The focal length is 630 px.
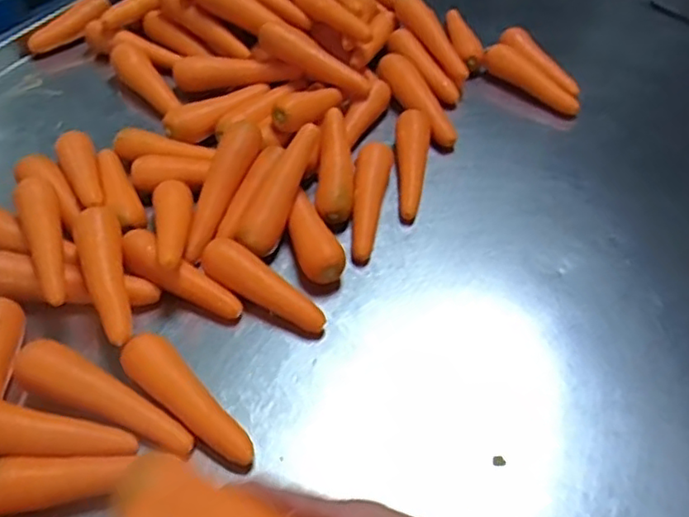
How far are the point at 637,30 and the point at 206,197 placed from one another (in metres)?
0.67

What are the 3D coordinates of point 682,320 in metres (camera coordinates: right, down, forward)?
(0.362, 0.066, 0.675)

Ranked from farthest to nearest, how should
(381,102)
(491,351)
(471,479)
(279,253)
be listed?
(381,102)
(279,253)
(491,351)
(471,479)

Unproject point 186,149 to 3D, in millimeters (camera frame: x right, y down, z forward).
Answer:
(-192, -133, 766)

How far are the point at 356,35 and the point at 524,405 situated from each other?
1.788 feet

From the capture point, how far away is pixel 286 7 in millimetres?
915

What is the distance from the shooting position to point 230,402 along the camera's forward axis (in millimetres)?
602

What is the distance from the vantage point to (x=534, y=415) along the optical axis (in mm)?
599

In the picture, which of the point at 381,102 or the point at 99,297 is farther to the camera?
the point at 381,102

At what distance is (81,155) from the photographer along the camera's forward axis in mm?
773

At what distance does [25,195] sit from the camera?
2.266 feet

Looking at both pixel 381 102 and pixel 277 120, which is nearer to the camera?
pixel 277 120

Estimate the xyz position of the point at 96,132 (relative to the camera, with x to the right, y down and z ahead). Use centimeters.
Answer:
(-33.9, -17.2, 86.4)

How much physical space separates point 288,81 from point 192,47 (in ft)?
0.53

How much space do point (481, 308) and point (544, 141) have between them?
0.30m

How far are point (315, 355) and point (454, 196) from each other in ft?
0.92

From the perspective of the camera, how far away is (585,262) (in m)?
0.72

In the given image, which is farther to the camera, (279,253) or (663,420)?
(279,253)

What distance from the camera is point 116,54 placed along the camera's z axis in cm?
89.6

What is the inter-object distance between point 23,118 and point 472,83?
64.0cm

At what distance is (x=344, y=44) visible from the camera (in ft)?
2.92

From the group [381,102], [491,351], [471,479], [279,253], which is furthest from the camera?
[381,102]

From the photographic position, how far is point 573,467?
0.56m
